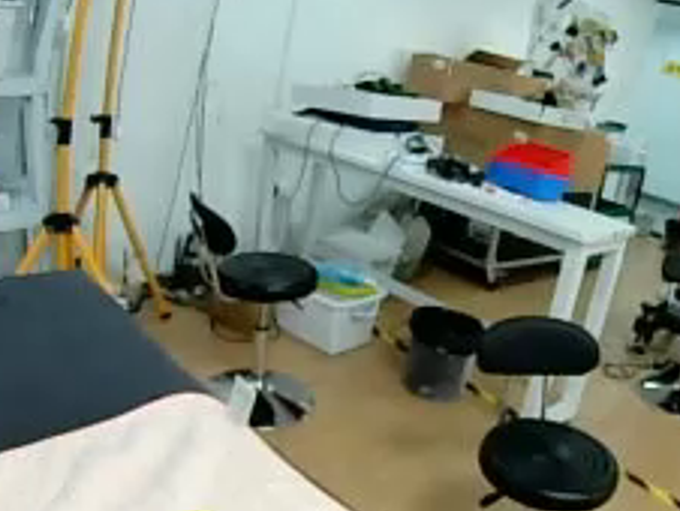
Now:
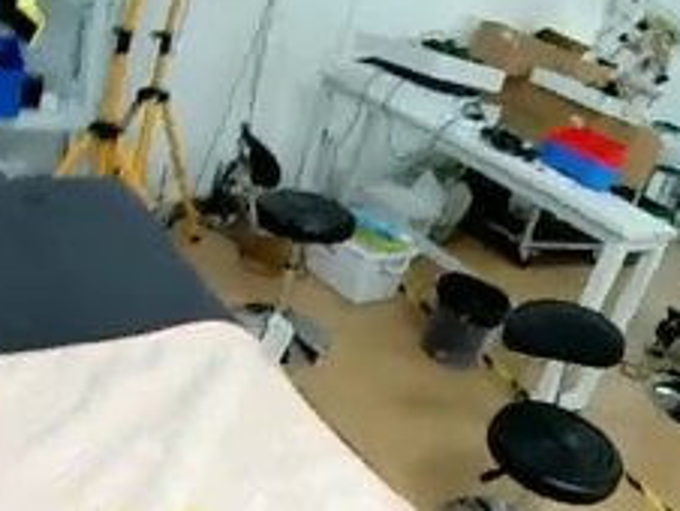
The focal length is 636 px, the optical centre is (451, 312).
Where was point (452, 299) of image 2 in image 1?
[426, 333]
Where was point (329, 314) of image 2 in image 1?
[307, 368]
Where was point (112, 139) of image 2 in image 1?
[68, 230]
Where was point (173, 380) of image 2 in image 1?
[149, 457]
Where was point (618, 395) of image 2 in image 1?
[605, 398]
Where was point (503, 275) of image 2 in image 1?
[473, 300]
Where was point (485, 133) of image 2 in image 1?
[431, 165]
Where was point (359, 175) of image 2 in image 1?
[316, 227]
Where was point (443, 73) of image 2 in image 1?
[381, 112]
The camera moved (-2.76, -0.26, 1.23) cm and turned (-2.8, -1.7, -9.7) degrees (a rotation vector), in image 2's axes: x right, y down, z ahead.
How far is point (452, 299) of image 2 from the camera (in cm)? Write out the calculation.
Match in image 1: (426, 333)
Lens distortion: small
Corrected for the turn = (426, 333) rotated by (2.8, 1.7, 9.7) degrees = (444, 299)
Parallax in x = 444 - 452 = -8 px, too small to triangulate
Depth by eye ≈ 202.2 cm
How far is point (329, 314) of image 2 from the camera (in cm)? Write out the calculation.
Match in image 1: (307, 368)
Lens distortion: small
Corrected for the turn = (307, 368) rotated by (2.8, 1.7, 9.7) degrees = (322, 313)
Parallax in x = 322 - 329 = -7 px, too small to triangulate
Depth by eye ≈ 213.9 cm
